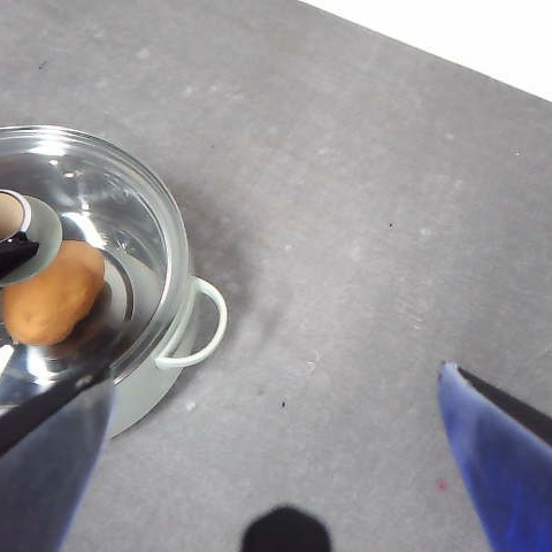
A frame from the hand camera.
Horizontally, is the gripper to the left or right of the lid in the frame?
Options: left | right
right
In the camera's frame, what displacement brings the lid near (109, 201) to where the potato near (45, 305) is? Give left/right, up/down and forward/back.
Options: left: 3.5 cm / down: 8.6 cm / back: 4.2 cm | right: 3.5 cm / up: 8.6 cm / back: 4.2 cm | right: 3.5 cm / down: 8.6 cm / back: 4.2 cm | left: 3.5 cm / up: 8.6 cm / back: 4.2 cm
left: 3.5 cm / down: 8.6 cm / back: 4.2 cm
